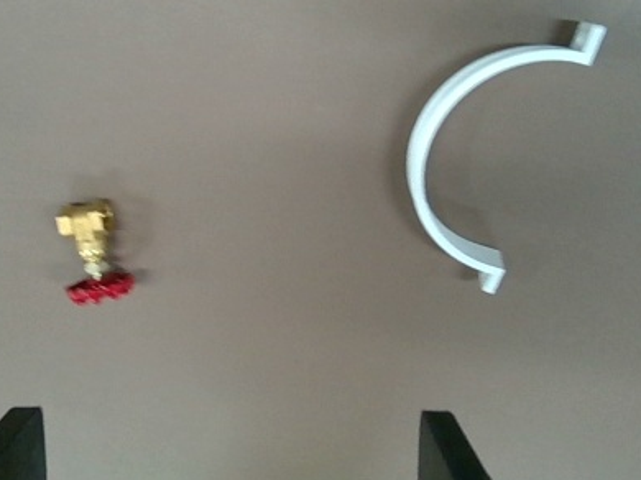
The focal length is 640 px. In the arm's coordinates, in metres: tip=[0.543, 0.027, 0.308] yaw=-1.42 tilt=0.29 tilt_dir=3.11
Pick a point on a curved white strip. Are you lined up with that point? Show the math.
Curved white strip: at (484, 258)
Going straight down, the gripper lands at: (279, 129)
Error right in the image ≈ 0.150 m
Error up in the image ≈ -0.093 m
Image right, in the arm's axes = (cos(yaw), sin(yaw)) = (cos(-1.42), sin(-1.42)) = (0.150, -0.989)
Image up, in the arm's axes = (-sin(yaw), cos(yaw)) = (0.989, 0.150)
Move = error right × image right + error up × image up = 0.150 × (0.150, -0.989) + (-0.093) × (0.989, 0.150) = (-0.069, -0.162) m
New position = tip + move = (0.543, 0.027) + (-0.069, -0.162) = (0.474, -0.135) m
Distance to move = √((-0.069)² + (-0.162)²) = 0.176 m
Lined up (within 0.02 m)? 0.176 ≥ 0.02, so no
